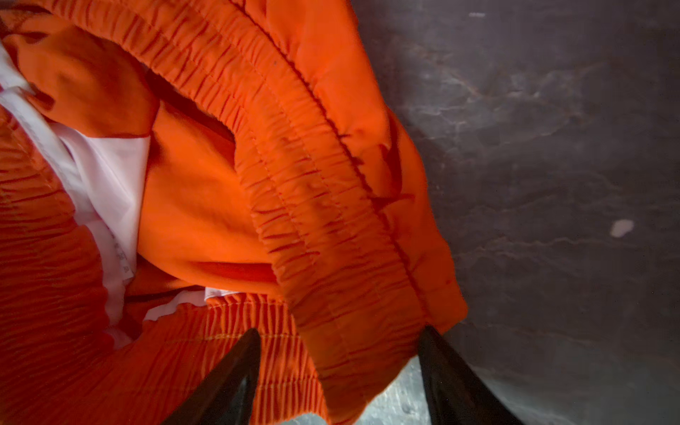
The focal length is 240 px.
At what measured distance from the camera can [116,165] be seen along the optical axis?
0.395ft

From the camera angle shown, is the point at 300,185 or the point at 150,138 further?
the point at 150,138

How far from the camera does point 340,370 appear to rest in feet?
0.278

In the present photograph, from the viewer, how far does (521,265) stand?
9.7 cm

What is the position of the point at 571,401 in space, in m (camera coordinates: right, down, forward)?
(0.092, 0.071, 0.093)

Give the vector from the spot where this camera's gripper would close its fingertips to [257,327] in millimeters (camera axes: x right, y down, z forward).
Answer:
(-35, 2, 16)

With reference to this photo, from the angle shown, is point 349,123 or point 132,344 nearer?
point 349,123

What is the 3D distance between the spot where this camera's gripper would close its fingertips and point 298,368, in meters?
0.024

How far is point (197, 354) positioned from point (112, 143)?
0.345 feet

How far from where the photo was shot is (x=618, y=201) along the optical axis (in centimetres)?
8.9

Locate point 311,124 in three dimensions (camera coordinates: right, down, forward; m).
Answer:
(-0.010, -0.031, 0.096)

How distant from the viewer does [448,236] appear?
0.344 ft

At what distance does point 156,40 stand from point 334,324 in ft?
0.440

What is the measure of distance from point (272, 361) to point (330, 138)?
0.093 metres

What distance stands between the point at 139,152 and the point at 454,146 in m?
0.153

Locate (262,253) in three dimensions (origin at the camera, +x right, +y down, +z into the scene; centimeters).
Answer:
(-3.4, 2.0, 11.0)

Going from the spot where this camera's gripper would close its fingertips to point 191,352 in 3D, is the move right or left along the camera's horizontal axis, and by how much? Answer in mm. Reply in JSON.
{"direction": "left", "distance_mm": 66}

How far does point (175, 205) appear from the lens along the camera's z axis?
11.9 cm

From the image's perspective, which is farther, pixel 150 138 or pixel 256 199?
pixel 150 138

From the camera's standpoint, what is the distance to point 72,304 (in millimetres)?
119

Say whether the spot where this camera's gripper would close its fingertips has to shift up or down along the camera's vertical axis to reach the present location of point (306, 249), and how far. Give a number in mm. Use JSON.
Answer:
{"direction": "up", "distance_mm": 36}

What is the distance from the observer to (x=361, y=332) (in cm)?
8.5

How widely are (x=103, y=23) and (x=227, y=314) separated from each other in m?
0.131

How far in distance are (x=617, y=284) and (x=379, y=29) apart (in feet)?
0.451

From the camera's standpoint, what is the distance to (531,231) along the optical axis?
0.097 m
